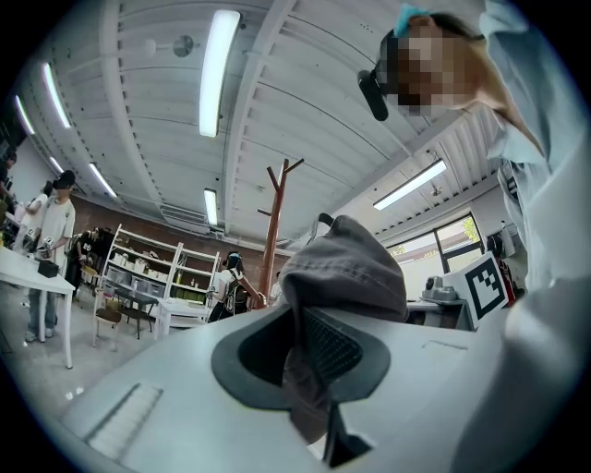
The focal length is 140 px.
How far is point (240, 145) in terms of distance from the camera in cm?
161.0

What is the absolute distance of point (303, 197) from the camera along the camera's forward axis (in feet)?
8.364

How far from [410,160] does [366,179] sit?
72.6 centimetres

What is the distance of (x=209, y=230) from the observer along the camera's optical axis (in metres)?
3.526

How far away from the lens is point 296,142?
1.594 metres

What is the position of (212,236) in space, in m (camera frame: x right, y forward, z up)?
(-2.422, 3.752, -0.001)

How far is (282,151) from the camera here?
1.714 m

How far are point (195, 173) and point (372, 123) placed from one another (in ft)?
9.201

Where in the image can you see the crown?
(346, 263)

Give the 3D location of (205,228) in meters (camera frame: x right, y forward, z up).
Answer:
(-2.480, 3.463, 0.203)

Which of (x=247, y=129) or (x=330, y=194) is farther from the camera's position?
(x=330, y=194)

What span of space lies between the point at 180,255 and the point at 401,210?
5.428 m

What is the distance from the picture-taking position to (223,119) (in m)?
1.291

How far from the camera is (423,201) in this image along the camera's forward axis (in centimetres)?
219.8

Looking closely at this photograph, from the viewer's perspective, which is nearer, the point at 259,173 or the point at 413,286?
the point at 259,173

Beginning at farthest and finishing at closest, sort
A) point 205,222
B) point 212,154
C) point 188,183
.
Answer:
point 205,222 > point 188,183 > point 212,154

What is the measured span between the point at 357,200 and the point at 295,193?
3.663 feet

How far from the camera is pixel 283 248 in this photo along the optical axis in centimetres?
438.5
